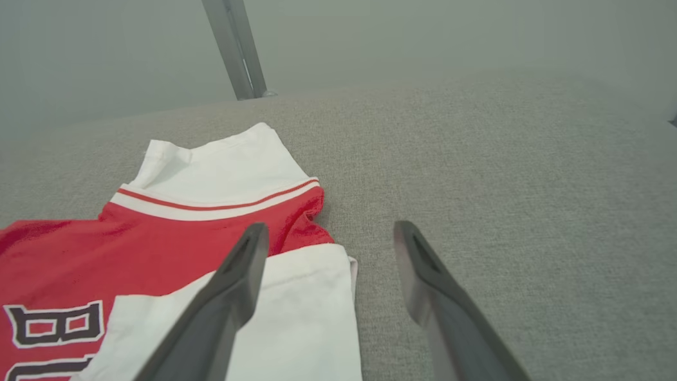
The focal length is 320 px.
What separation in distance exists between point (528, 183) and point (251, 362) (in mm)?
216

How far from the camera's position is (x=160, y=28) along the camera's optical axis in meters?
0.567

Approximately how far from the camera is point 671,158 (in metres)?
0.248

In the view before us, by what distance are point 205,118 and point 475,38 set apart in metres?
0.515

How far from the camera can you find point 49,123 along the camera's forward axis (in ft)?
2.220

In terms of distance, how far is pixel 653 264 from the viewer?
182 millimetres

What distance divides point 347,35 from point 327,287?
0.544 metres

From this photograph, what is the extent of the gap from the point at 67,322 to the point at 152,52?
1.891 feet

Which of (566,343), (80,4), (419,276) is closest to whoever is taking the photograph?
(419,276)

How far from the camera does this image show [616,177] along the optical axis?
235 millimetres

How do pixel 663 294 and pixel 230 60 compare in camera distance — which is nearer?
pixel 663 294

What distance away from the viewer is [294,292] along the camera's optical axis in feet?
0.572

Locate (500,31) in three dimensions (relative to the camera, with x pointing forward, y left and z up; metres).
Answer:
(0.599, -0.295, 0.289)

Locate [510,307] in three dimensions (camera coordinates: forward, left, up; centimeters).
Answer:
(16.8, -9.0, -6.2)

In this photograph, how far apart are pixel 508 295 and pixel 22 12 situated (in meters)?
0.850

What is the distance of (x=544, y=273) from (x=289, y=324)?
0.145m

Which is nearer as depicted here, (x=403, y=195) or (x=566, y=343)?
(x=566, y=343)

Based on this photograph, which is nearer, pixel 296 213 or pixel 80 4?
pixel 296 213

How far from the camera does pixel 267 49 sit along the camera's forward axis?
2.016 feet

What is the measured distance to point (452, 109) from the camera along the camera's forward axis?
0.316 m

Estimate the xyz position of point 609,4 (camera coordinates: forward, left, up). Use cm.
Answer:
(57.4, -47.5, 32.7)

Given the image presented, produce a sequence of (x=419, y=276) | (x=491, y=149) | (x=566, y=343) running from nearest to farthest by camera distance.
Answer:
(x=419, y=276) < (x=566, y=343) < (x=491, y=149)

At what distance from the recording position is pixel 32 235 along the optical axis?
0.232m
